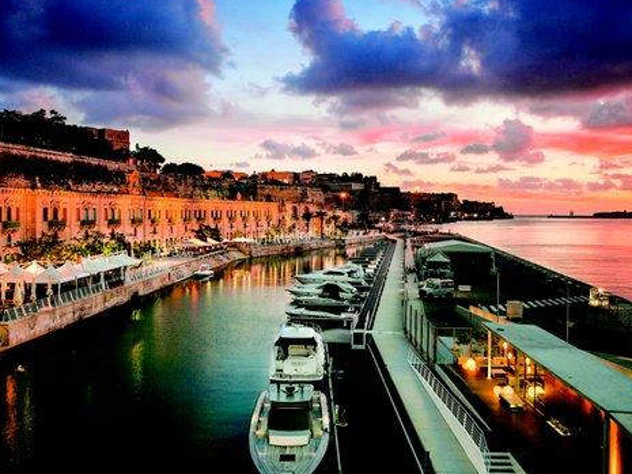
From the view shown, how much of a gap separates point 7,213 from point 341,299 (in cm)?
2904

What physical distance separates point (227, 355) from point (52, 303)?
12.8m

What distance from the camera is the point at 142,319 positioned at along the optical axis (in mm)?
44318

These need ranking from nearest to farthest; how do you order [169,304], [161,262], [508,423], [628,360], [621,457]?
[621,457] → [508,423] → [628,360] → [169,304] → [161,262]

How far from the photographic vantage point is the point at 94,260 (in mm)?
48483

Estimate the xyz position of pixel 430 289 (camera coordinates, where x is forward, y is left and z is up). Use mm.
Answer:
(49617, -9416, -4394)

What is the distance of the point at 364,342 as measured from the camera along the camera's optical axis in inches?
1299

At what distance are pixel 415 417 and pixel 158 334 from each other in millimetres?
23535

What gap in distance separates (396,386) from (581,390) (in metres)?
10.5

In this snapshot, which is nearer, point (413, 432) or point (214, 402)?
point (413, 432)

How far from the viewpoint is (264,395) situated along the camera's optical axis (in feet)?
72.9

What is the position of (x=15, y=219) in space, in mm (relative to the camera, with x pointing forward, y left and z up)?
(50426, 25964, 1528)

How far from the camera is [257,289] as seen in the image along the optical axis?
6129cm

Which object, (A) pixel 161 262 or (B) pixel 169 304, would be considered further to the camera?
(A) pixel 161 262

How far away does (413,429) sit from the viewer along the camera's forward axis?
1988cm

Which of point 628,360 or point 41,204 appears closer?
point 628,360

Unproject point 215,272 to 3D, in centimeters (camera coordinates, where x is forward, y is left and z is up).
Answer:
(7481, 1273, -448)

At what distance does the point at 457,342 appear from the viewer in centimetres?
2672

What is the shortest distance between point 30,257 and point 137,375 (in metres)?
23.5

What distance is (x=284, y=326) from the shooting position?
99.5 ft

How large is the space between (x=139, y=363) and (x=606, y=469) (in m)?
24.9

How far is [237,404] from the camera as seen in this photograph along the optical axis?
2571 cm

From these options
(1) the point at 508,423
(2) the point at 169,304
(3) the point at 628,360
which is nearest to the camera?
(1) the point at 508,423
